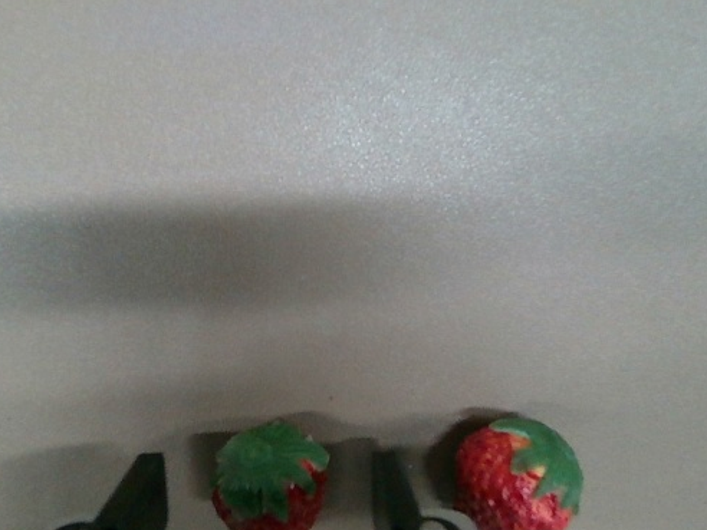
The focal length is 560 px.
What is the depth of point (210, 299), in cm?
15.6
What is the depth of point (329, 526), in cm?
16.6
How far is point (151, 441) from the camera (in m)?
0.163
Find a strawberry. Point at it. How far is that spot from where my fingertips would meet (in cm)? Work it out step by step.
Where the fingertips would meet: at (268, 479), depth ≈ 16.4 cm
Strawberry: at (270, 468), depth ≈ 14.0 cm
Ahead = object depth − fingertip depth = 14.0 − 16.4 = -2.4 cm
Right of the fingertips ≈ 0.2 cm
Down from the fingertips ≈ -1.1 cm
Straight-line distance = √(ahead² + right² + down²) = √((-2.4)² + 0.2² + (-1.1)²) = 2.6 cm
